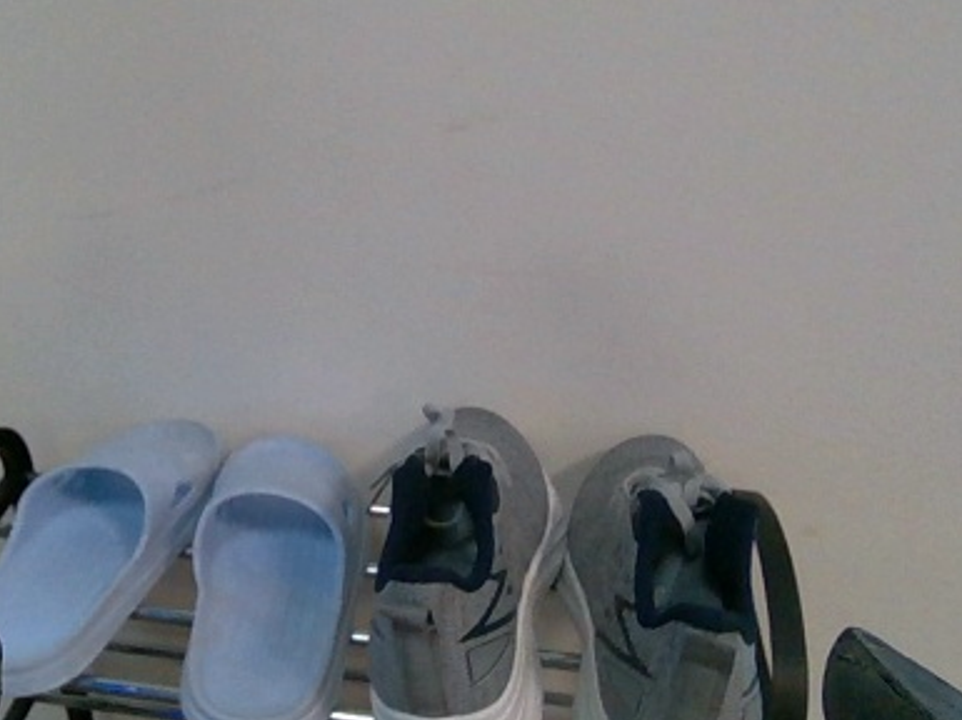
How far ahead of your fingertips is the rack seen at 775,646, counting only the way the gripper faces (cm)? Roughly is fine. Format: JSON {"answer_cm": 27}
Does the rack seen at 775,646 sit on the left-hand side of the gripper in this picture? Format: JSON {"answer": false}
